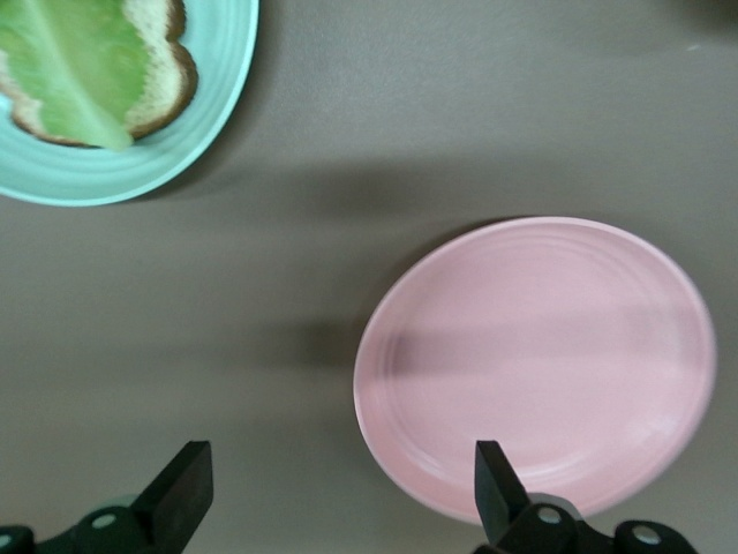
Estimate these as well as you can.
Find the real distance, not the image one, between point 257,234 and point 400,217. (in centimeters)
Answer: They're about 8.0 cm apart.
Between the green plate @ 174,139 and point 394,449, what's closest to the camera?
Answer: The green plate @ 174,139, by the look of it.
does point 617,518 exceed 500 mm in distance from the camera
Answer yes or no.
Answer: No.
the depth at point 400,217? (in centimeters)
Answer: It's roughly 24.4 cm from the lens.
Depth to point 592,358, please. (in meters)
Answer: 0.264 m.
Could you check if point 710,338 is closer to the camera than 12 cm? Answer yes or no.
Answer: No.
